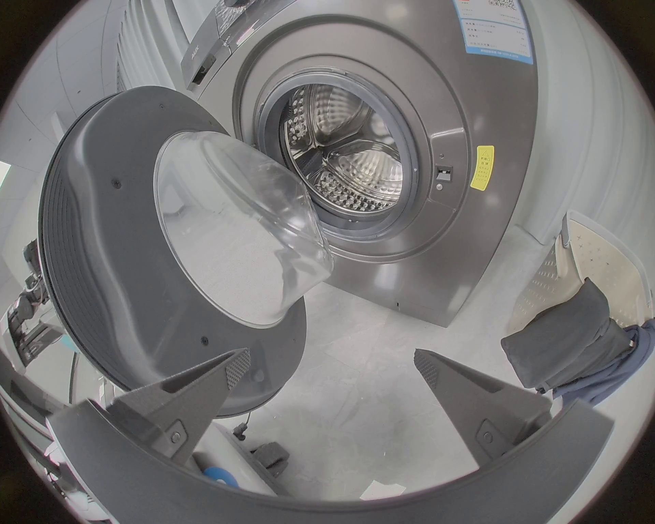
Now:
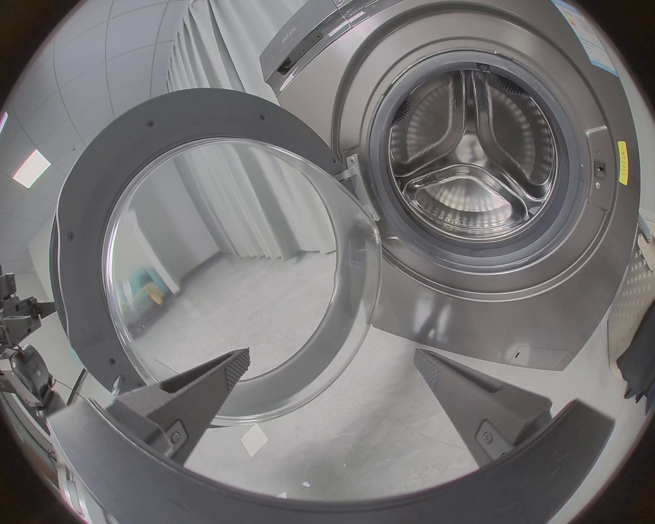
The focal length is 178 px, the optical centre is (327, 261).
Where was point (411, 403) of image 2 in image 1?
[321, 328]
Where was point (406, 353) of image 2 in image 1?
[324, 292]
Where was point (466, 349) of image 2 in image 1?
[360, 292]
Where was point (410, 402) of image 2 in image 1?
[320, 327]
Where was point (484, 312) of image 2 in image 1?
[357, 268]
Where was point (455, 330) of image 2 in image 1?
[346, 277]
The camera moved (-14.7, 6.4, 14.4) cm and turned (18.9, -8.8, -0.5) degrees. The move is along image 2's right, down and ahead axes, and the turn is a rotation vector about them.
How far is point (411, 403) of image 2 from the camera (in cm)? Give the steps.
Match in image 1: (321, 328)
Lens distortion: too large to triangulate
Depth ~ 34.2 cm
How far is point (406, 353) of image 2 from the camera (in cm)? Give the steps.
Match in image 1: (324, 292)
Lens distortion: too large to triangulate
Depth ~ 46.8 cm
